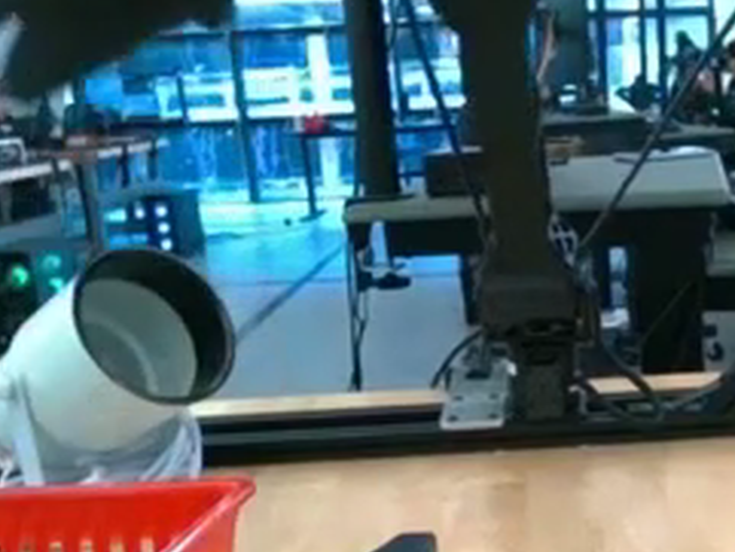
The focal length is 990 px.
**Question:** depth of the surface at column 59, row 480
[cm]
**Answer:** 71.7

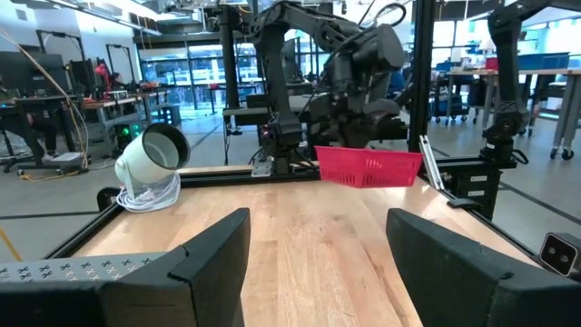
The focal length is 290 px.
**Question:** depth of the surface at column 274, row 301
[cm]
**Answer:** 37.7

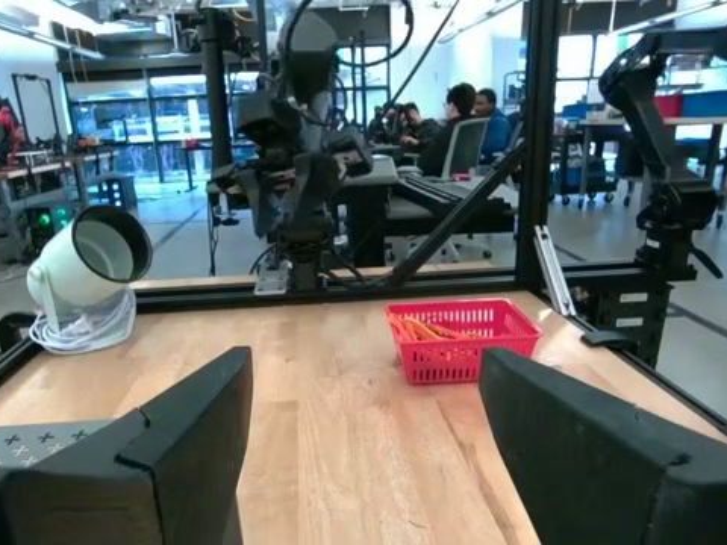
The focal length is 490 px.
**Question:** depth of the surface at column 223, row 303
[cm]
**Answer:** 78.3

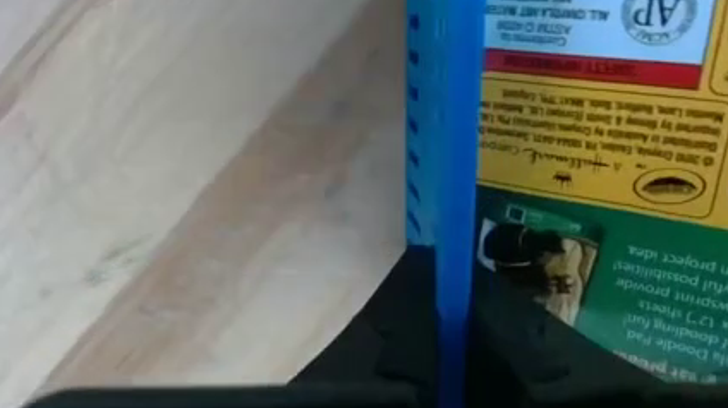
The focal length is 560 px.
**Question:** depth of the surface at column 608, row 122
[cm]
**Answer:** 12.3

